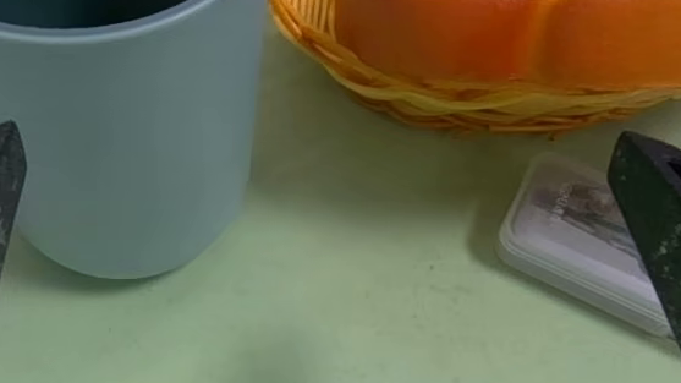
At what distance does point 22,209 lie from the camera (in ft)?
0.59

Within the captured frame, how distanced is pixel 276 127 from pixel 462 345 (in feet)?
0.28

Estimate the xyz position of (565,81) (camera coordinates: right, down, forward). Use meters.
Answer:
(0.047, -0.023, 0.171)

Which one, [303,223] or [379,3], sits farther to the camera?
[303,223]

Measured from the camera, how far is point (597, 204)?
0.750 ft

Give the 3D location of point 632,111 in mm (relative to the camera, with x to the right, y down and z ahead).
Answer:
(93, -26, 263)

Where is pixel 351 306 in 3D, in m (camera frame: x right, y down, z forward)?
(0.002, 0.031, 0.216)

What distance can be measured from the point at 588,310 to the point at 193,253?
109 mm

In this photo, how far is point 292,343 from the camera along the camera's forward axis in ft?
0.68

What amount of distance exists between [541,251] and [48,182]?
131 millimetres

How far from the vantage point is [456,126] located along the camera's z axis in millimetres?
250

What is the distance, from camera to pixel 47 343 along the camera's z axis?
19.9cm

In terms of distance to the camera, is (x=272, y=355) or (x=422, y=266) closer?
(x=272, y=355)

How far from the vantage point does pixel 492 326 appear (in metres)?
0.22

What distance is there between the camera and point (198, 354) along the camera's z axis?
20.3 cm

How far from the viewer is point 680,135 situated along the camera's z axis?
264 mm

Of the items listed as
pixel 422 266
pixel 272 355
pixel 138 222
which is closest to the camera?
pixel 138 222

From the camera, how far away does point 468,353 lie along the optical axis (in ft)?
0.70

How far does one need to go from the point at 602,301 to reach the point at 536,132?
0.194ft

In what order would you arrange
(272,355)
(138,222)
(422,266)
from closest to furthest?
(138,222) < (272,355) < (422,266)

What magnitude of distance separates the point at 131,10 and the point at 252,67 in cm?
6.0

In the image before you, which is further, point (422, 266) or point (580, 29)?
point (422, 266)

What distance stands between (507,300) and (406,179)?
4.6 centimetres
